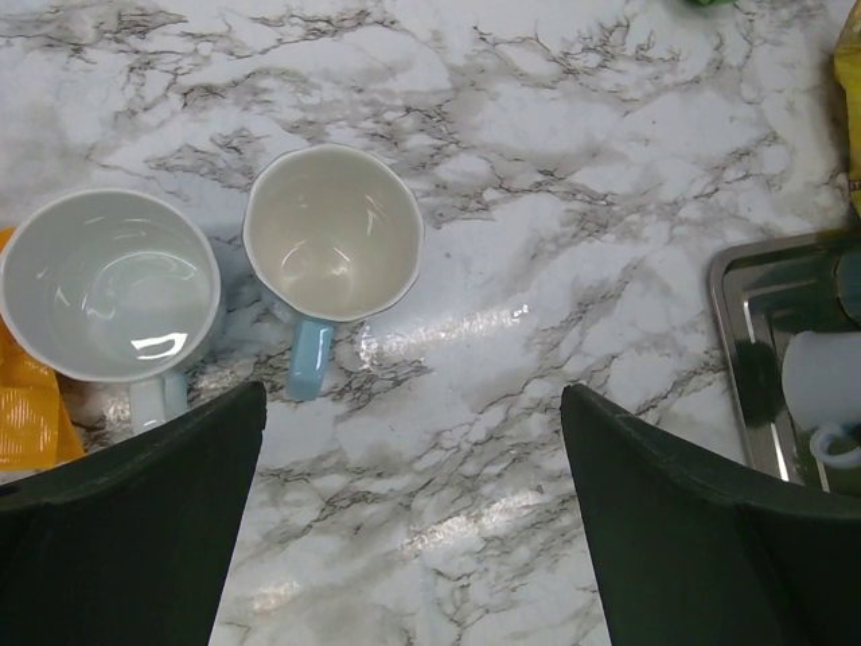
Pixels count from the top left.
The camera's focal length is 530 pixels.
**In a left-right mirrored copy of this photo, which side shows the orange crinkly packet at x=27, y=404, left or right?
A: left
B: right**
B: right

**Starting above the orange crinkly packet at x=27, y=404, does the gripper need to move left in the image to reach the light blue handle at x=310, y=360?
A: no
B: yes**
A: no

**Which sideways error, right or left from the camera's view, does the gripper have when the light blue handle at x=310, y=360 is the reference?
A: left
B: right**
B: right

